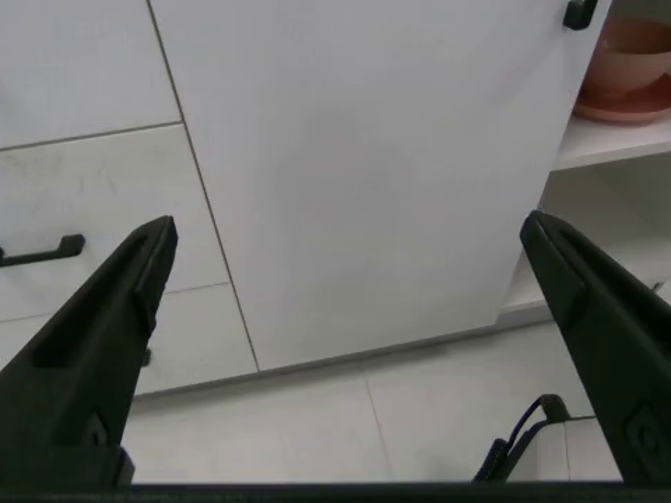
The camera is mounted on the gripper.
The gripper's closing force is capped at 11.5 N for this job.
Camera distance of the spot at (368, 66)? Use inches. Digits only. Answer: 15.4
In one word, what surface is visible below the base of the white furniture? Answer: Floor
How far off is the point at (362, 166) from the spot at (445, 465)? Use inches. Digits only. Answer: 19.1
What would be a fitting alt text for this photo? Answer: A robot gripper's two black fingers in front of white cabinetry with dark handles.
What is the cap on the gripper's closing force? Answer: 11.5 N
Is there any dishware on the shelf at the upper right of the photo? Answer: Yes, there is pinkish dishware on that shelf.
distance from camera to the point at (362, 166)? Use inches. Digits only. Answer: 18.1
